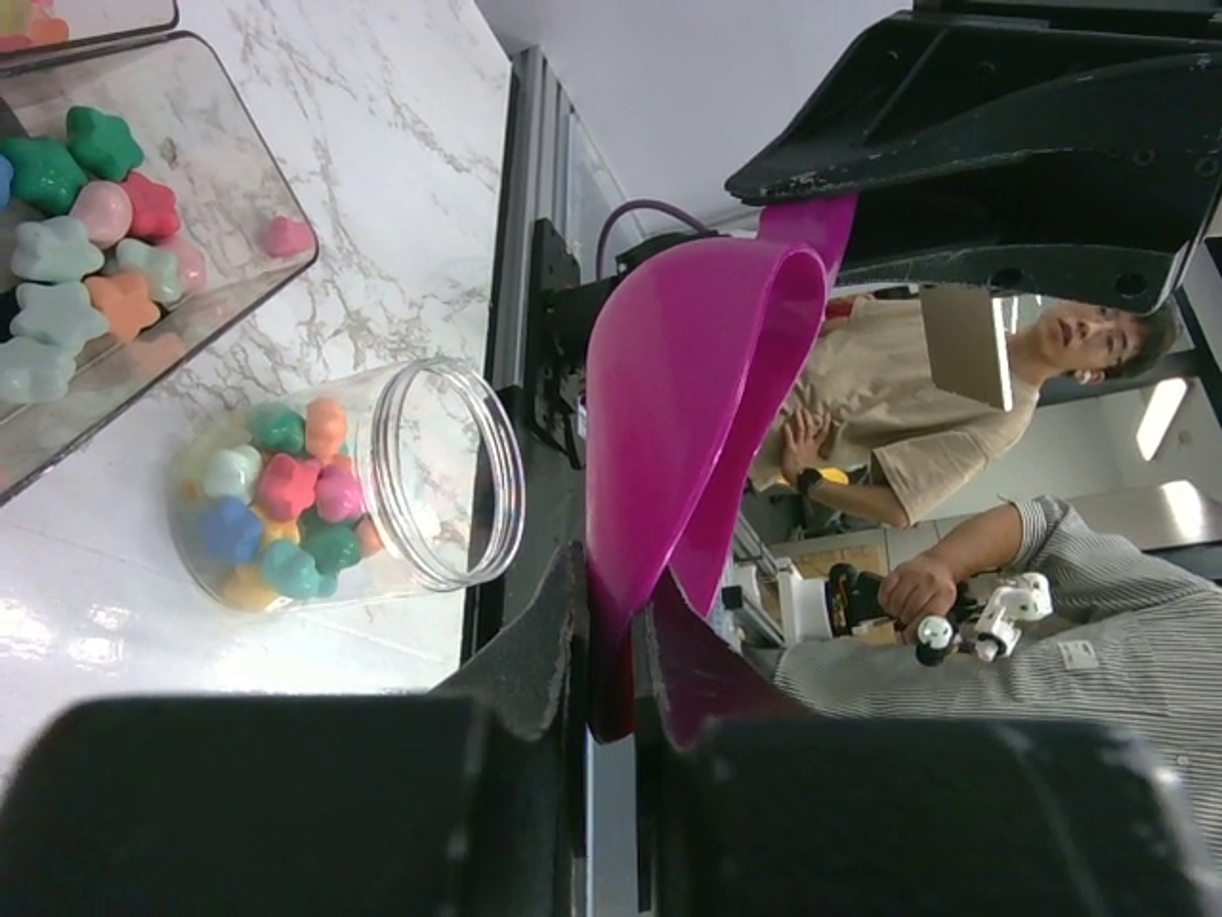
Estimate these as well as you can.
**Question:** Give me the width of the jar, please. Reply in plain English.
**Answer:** The breadth of the jar is about 8.3 cm.

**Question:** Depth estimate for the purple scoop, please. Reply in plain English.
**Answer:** The purple scoop sits 13.4 cm from the camera.

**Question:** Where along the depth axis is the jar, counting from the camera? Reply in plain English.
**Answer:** The jar has a depth from the camera of 26.0 cm.

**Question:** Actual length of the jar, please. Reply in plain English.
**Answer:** Lengthwise, the jar comes in at around 13.0 cm.

